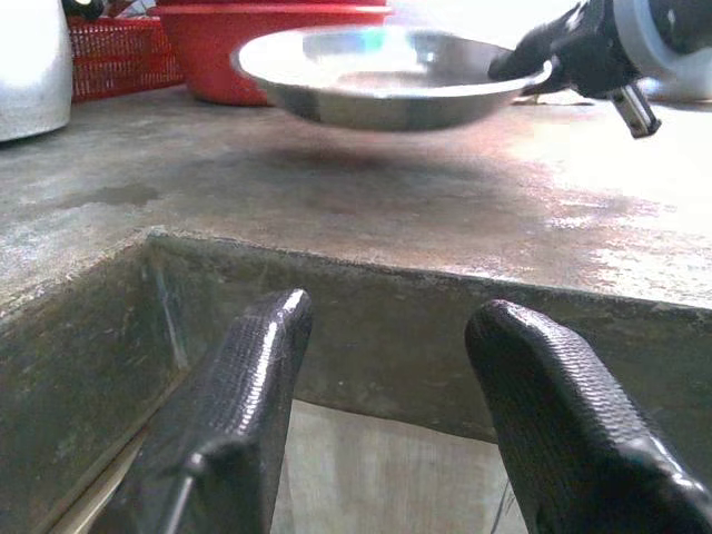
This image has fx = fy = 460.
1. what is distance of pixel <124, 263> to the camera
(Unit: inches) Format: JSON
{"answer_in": 7}
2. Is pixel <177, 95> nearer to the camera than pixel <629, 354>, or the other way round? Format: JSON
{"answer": "pixel <629, 354>"}
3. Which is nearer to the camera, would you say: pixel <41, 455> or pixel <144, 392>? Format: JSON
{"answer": "pixel <41, 455>"}
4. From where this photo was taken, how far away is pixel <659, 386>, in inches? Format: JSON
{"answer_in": 6}
